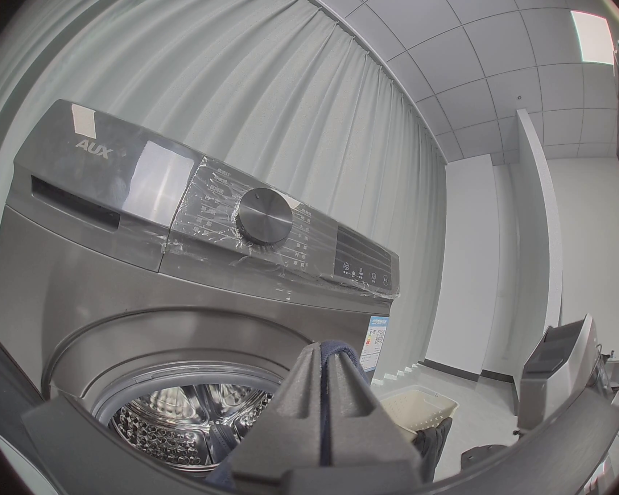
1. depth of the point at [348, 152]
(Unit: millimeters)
Approx. 1070 millimeters.
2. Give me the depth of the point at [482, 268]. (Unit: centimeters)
Approx. 165.6 centimeters.
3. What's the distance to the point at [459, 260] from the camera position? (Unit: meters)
Approx. 1.894 meters.
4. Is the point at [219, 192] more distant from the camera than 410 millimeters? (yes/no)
No.
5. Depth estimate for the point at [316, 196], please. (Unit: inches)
Approx. 36.8 inches.
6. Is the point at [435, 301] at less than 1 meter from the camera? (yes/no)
No.
